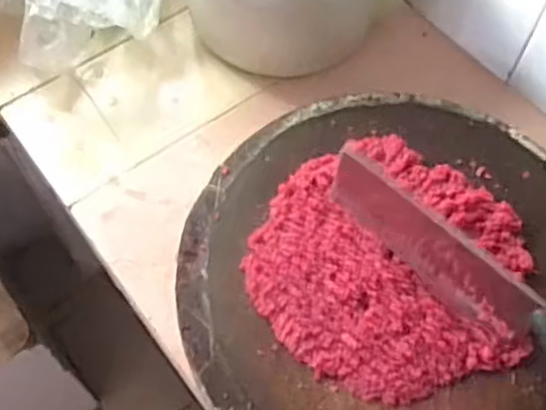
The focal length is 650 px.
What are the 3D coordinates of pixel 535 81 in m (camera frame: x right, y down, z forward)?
(0.272, -0.128, 0.679)

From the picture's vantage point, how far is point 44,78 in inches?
27.88

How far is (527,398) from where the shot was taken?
502 millimetres

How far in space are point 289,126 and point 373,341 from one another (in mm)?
214

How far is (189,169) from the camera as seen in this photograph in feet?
2.16

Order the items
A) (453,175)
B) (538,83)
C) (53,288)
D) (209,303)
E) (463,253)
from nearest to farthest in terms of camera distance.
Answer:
1. (463,253)
2. (209,303)
3. (453,175)
4. (538,83)
5. (53,288)

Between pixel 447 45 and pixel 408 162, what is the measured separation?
8.47 inches

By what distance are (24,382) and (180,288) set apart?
3.094 ft

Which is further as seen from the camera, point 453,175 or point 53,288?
point 53,288

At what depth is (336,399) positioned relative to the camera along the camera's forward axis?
49.7cm

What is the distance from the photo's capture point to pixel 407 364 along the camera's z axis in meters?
0.51

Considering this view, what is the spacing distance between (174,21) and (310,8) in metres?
0.21

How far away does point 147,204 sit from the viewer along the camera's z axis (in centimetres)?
63.0

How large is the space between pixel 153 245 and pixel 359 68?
0.30 metres

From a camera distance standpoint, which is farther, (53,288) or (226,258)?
(53,288)

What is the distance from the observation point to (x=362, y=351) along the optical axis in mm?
510

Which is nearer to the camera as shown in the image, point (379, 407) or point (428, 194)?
point (379, 407)

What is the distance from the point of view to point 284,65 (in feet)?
2.25

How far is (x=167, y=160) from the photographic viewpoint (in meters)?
0.66

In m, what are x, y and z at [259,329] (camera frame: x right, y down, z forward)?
(-0.011, 0.099, 0.522)

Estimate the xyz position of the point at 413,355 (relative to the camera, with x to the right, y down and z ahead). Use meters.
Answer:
(0.109, 0.117, 0.510)

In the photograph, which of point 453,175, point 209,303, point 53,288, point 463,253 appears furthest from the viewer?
point 53,288

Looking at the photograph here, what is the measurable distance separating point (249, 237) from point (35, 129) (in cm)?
27.9
